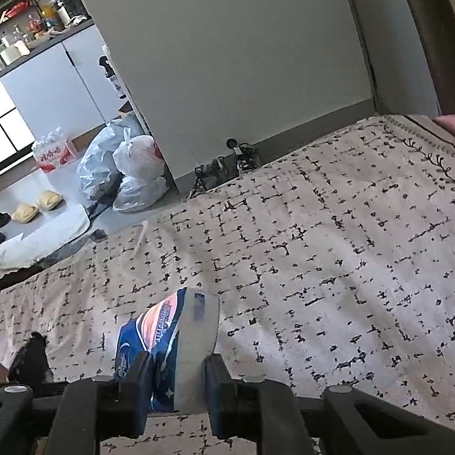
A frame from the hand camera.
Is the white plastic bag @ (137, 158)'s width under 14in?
yes
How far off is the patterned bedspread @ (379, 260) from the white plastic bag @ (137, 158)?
I'd say 51.2in.
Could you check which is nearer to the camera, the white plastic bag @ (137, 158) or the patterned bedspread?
Closer: the patterned bedspread
